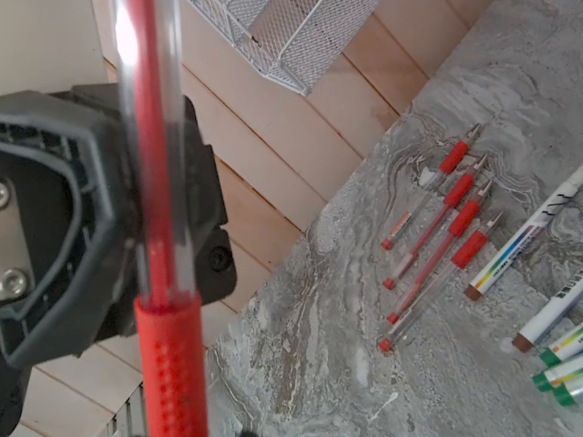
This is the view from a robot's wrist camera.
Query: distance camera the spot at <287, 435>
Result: Roughly 17.4 inches.
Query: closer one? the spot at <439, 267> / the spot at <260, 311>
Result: The spot at <439, 267>.
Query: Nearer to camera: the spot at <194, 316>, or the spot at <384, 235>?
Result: The spot at <194, 316>.
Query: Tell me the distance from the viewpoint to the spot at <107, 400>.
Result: Roughly 25.7 inches.
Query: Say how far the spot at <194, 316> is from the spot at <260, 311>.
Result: Roughly 19.6 inches.
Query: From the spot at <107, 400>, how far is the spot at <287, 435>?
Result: Roughly 13.0 inches.
